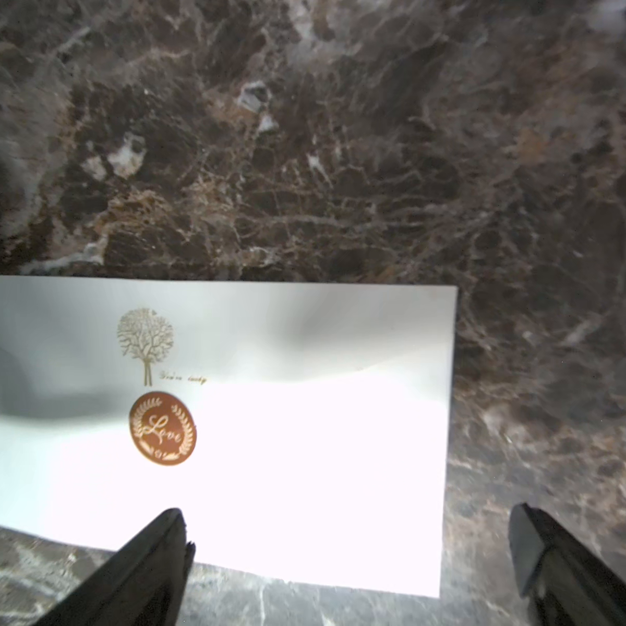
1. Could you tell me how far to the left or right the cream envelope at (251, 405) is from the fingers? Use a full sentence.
The side-to-side move that centers the gripper on the cream envelope is 39 mm left.
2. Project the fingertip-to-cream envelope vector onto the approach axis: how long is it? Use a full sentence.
The approach-axis offset between the TCP and the cream envelope is 47 mm.
